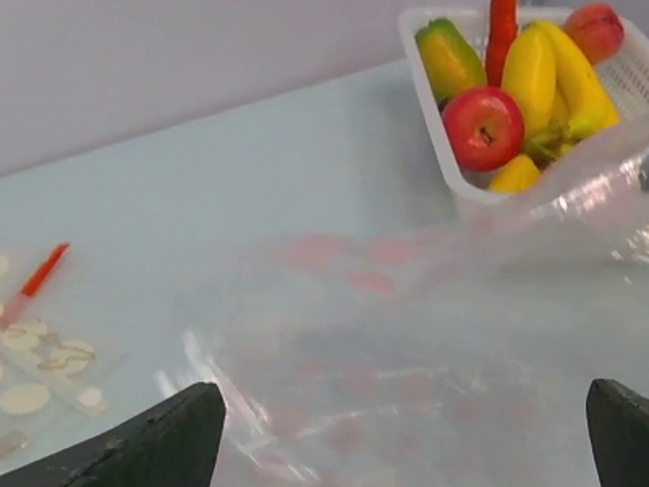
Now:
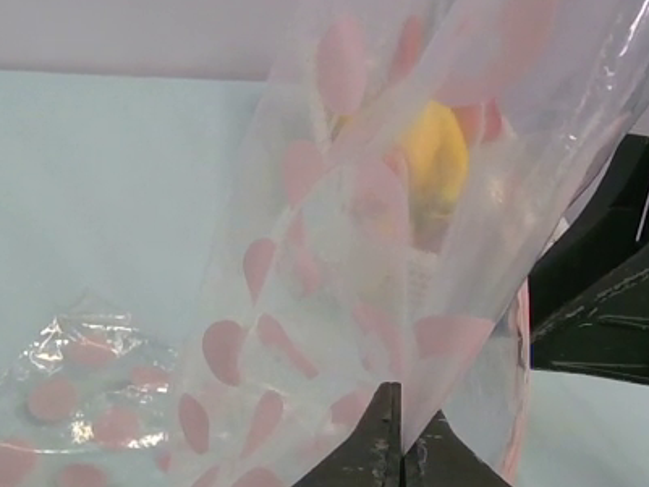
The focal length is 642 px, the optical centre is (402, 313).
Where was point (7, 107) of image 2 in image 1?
[162, 160]
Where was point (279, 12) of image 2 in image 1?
out of view
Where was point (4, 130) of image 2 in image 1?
[162, 180]
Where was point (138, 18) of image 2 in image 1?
[248, 43]
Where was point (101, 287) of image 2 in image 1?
[261, 298]
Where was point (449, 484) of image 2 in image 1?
on the gripper
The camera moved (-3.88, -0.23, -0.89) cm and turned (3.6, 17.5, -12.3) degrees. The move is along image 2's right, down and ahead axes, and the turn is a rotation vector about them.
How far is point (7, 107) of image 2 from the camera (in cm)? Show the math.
In image 1: (162, 160)
Lens distortion: small
Corrected for the turn = (162, 160) rotated by (-3.6, -17.5, 12.3) degrees = (-47, 101)
Parallax in x = -47 - 7 = -54 px
Pixels from centre = -47 - 402 = -449 px
Depth = (focal length * move right - pixels from centre * move ahead) / parallax = (642 * (-3.88) - (-449) * (-0.89)) / (-54) = (-2490.96 - 399.61) / (-54) = -2890.57 / (-54) = 53.5 cm
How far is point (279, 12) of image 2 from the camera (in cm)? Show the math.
In image 1: out of view, so can't triangulate
Depth by eye ≈ 71.0 cm
